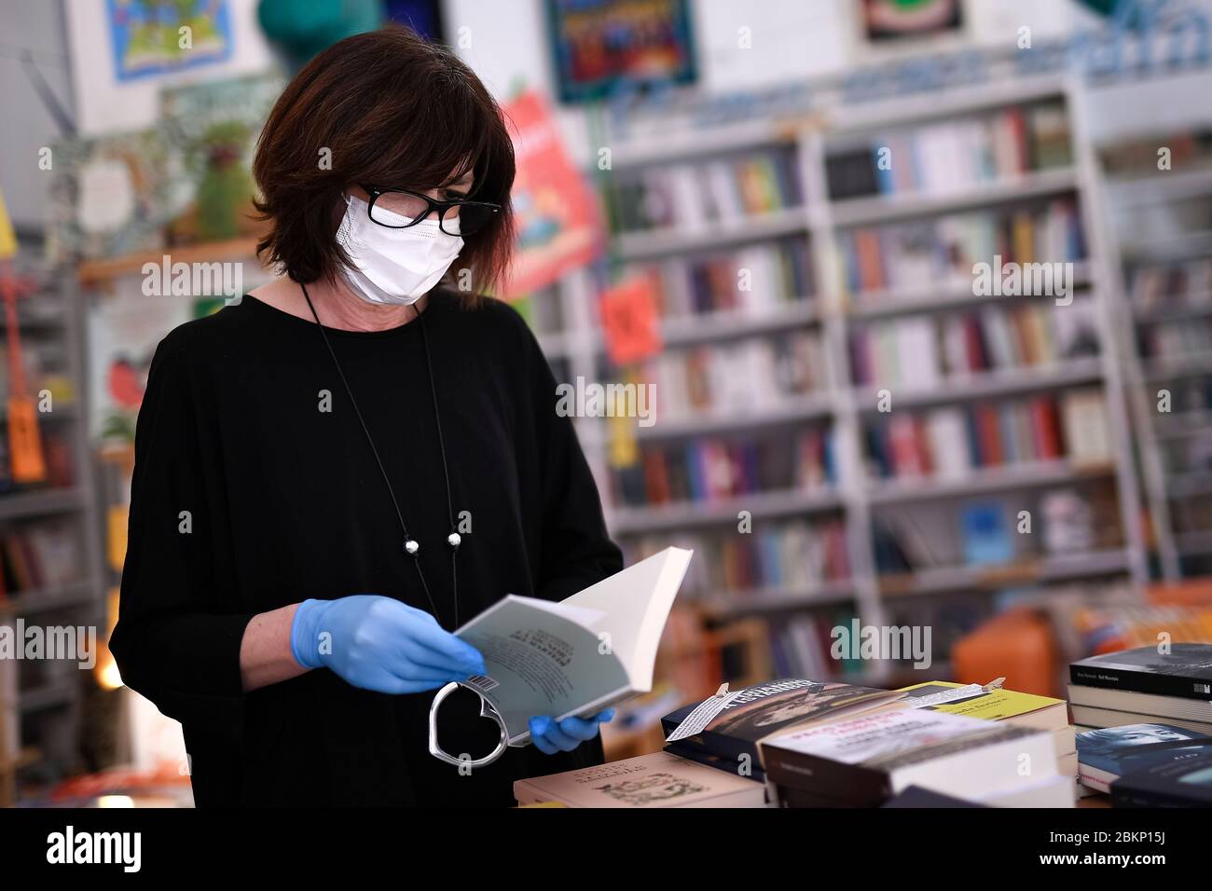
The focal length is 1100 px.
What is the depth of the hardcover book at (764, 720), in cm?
108.1
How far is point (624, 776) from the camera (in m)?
1.018
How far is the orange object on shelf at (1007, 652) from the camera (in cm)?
364.3
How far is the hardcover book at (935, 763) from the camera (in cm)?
89.3
